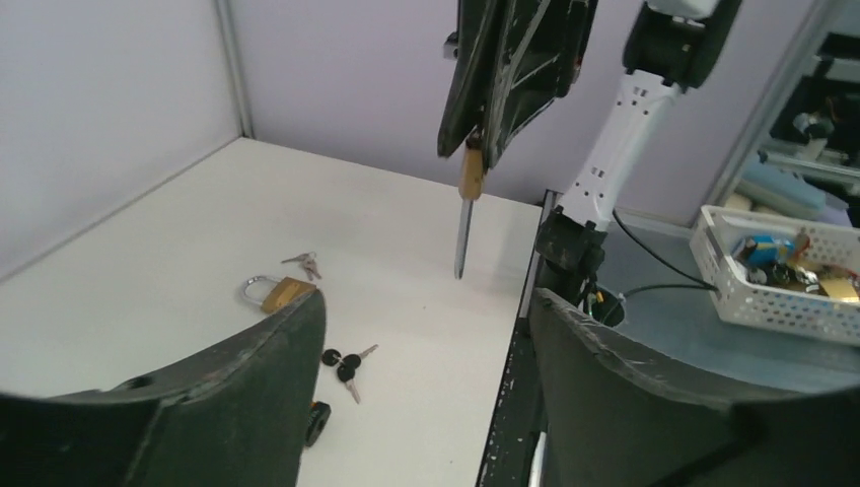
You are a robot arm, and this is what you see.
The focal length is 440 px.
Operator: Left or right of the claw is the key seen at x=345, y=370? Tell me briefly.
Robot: From what I can see, left.
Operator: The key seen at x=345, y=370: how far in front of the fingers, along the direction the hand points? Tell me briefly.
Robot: 14.2 cm forward.
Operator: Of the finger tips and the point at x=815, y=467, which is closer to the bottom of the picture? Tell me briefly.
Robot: The point at x=815, y=467 is nearer the bottom of the picture than the finger tips.
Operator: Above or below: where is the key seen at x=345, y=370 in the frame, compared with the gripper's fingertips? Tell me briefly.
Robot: In the frame, the key seen at x=345, y=370 is below the gripper's fingertips.
